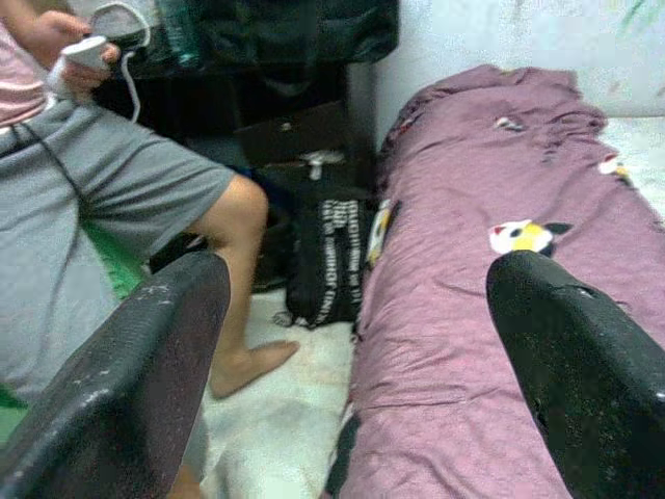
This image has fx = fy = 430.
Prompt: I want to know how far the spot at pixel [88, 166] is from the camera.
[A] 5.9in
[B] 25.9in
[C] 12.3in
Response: B

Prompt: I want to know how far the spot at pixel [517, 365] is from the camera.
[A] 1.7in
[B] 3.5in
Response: B

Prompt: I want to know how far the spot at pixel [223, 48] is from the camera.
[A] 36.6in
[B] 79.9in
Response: A

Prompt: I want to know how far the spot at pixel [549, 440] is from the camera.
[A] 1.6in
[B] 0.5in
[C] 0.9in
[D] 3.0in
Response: D

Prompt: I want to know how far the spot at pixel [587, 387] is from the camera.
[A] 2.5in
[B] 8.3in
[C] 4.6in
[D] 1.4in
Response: A

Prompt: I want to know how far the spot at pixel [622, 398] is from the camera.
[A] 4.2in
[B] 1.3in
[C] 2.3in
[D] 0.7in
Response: C

